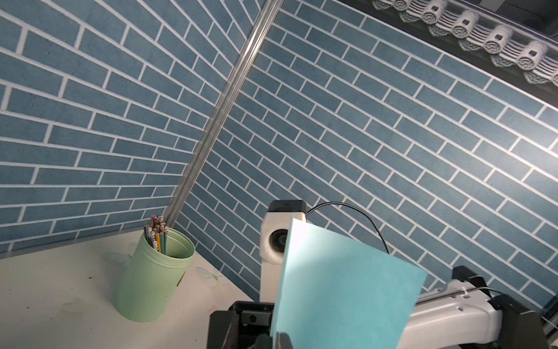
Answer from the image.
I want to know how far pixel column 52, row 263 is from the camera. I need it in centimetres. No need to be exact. Depth: 46 cm.
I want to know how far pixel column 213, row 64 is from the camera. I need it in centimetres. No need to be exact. Depth: 69 cm.
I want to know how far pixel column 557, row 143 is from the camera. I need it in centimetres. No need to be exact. Depth: 57 cm.
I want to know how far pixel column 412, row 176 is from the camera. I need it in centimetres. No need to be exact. Depth: 64 cm.
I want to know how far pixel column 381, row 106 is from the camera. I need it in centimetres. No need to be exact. Depth: 67 cm.
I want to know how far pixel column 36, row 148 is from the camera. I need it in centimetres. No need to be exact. Depth: 41 cm.
